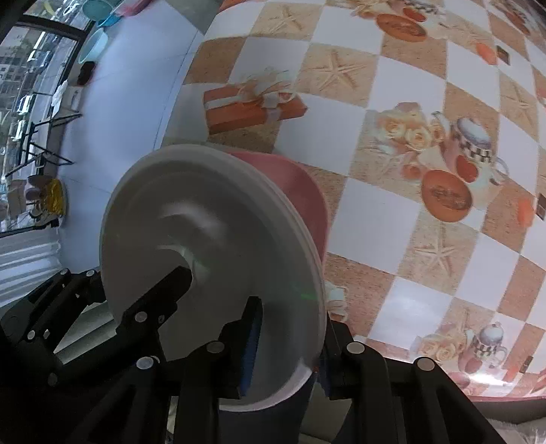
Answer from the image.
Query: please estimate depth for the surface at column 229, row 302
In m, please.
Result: Depth: 0.136 m.
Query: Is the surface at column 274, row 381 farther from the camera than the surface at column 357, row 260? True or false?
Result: False
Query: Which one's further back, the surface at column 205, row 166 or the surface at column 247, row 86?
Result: The surface at column 247, row 86 is more distant.
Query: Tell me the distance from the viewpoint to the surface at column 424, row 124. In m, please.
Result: Around 0.142 m.
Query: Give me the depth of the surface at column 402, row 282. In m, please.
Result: Looks like 0.157 m.
